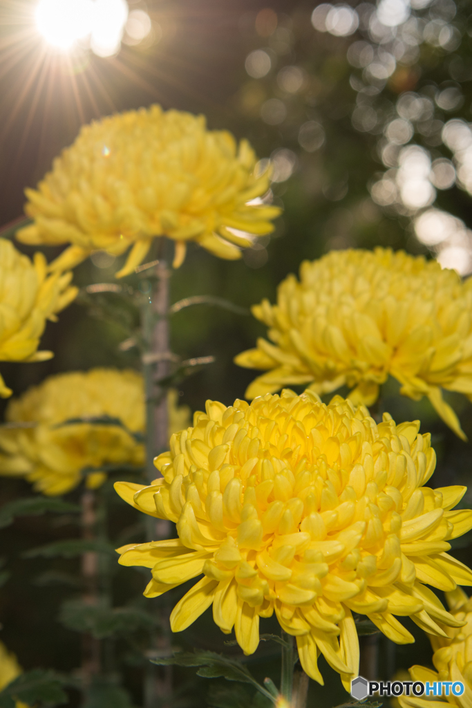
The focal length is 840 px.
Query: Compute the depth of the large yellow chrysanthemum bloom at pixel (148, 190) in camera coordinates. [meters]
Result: 0.499
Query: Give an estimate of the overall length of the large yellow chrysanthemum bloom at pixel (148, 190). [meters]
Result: 0.152
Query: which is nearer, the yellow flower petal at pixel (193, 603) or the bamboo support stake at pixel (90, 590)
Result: yellow flower petal
